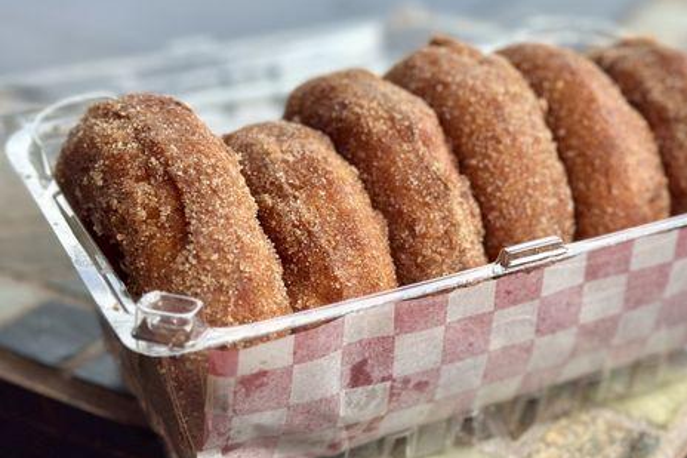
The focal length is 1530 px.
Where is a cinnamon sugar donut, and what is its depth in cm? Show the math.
Location: (171, 233)
Opposite edges: (129, 97), (200, 437)
Size in pixels = sqrt((200 - 129)^2 + (437 - 97)^2) = 347 px
Real size ≈ 9.1 cm
Distance = focal length * real size / size in pixels = 1530 * 9.1 / 347 = 40.1 cm
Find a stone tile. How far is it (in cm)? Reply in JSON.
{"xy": [664, 396], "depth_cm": 48.7}
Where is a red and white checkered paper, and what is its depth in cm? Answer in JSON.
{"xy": [468, 346], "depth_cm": 42.8}
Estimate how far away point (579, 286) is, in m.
0.439
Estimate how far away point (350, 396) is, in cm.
41.4
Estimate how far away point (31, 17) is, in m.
0.954
